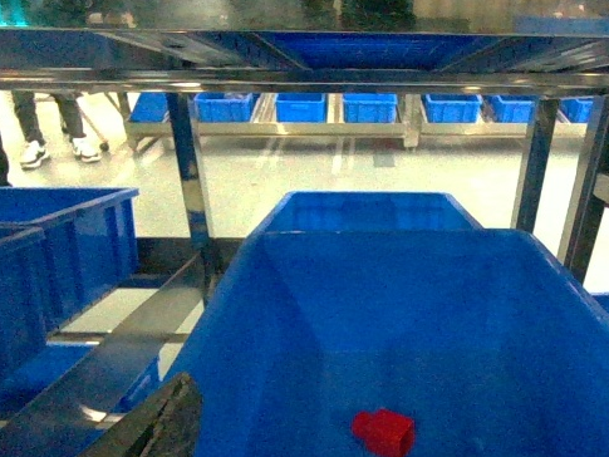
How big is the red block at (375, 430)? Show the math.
True size ≈ 6.6 cm
Endpoints: (351, 423), (413, 443)
Size in the image = √((413 - 351)² + (443 - 423)²) = 65 px
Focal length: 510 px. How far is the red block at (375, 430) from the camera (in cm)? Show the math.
Depth = focal length × true size / size in the image = 510 × 6.6 / 65 = 51.8 cm
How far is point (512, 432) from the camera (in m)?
0.523
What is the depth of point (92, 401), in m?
0.581
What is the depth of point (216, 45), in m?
0.319
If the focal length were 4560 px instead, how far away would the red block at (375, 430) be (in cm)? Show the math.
Depth = focal length × true size / size in the image = 4560 × 6.6 / 65 = 463.0 cm
